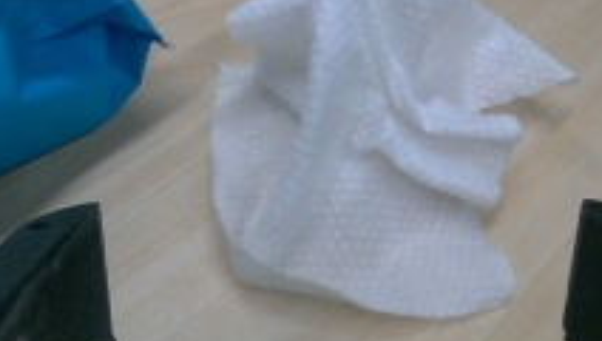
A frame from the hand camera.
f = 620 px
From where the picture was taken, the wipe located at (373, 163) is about 189 mm away.
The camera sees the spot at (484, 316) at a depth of 185 mm.
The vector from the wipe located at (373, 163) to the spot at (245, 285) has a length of 53 mm.
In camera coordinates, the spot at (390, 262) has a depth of 188 mm.
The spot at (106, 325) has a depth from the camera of 92 mm.
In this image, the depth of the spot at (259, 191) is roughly 195 mm.
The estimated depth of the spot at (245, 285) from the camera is 176 mm.
